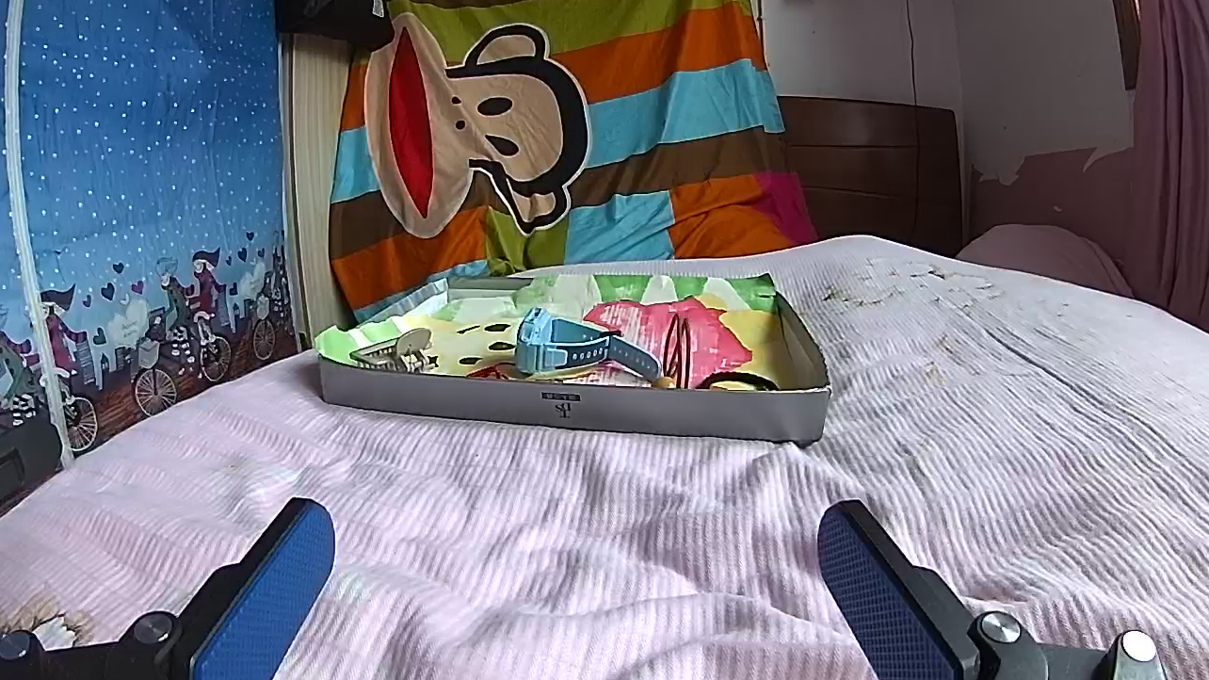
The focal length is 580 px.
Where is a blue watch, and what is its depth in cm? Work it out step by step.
Position in the image: (551, 344)
Opposite edges: (517, 340), (636, 346)
Apparent span = √((636 - 517)² + (346 - 340)²) = 119 px
Real span ≈ 8.9 cm
Depth = focal length · real span / apparent span = 580 · 8.9 / 119 = 43.4 cm
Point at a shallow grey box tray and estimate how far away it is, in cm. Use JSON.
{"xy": [556, 404], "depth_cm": 34.6}
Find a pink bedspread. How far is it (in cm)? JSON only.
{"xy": [577, 671], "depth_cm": 16.8}
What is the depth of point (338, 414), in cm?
36.0
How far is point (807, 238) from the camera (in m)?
1.471
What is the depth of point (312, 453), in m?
0.312
